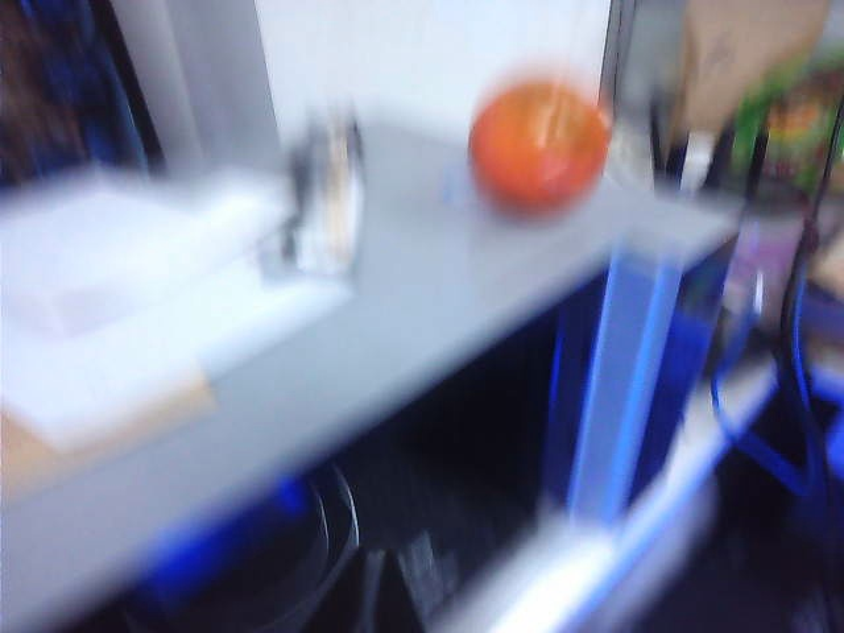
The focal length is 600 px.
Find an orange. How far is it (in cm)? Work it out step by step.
Pixel: (537, 143)
Edge pixels: (470, 146), (608, 146)
Apparent size = 608 - 470 = 138 px
True size ≈ 7.2 cm
Distance from the camera = focal length * true size / apparent size = 600 * 7.2 / 138 = 31.3 cm
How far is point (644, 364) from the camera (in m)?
0.334
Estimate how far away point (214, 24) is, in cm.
60.1
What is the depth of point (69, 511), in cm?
18.0
